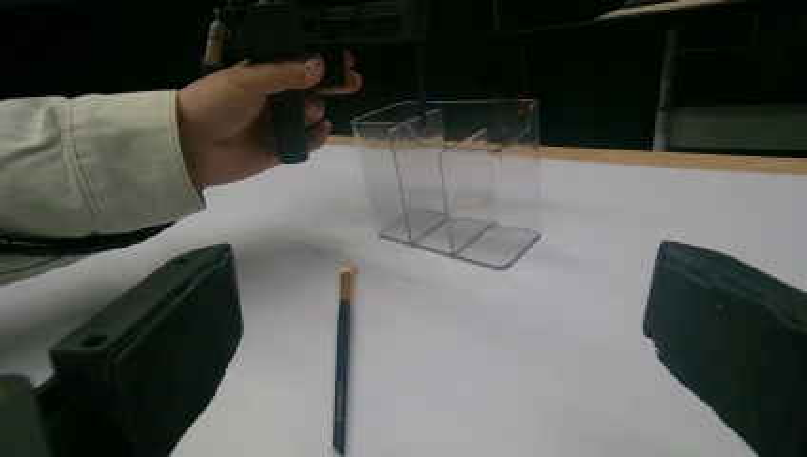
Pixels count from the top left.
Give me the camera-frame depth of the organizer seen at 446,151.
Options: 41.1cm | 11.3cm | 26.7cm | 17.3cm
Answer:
26.7cm
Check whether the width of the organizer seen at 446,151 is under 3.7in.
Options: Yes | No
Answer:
No
